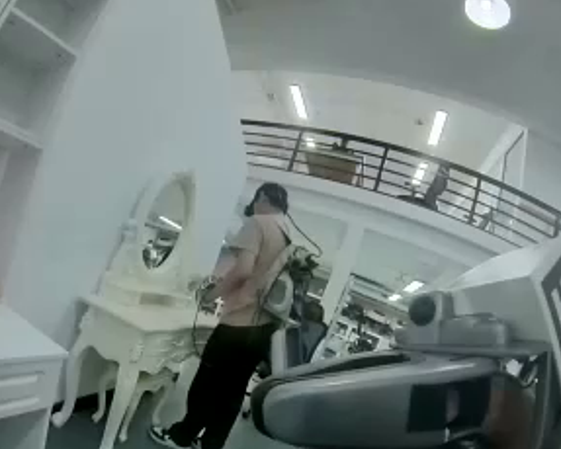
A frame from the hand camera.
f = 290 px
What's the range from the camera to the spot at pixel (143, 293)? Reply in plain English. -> That's 143 centimeters.
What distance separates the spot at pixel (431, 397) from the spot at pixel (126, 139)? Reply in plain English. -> That's roughly 150 centimeters.
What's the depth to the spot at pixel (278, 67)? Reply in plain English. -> Close to 480 centimeters.
